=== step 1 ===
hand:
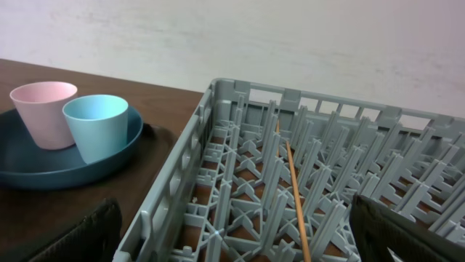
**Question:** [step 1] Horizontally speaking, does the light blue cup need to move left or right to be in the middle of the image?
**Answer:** Right.

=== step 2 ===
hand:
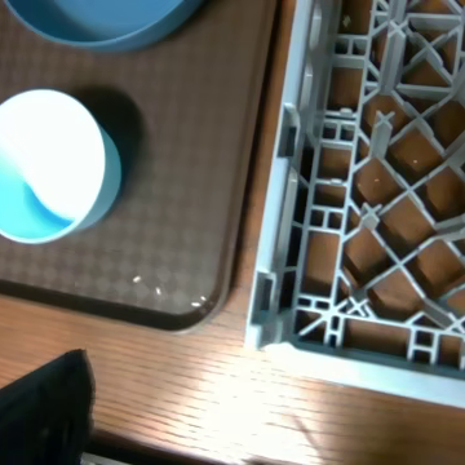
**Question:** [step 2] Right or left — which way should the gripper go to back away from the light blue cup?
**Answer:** Right.

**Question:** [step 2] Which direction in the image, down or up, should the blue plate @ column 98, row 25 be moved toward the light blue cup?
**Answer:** Down.

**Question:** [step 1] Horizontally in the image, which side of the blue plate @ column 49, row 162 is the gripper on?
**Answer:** Right.

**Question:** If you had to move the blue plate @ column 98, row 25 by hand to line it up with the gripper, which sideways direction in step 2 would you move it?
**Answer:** Right.

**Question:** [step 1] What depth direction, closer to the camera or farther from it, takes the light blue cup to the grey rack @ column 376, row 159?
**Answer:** Farther.

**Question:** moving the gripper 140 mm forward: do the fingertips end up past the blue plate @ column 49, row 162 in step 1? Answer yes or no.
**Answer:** No.

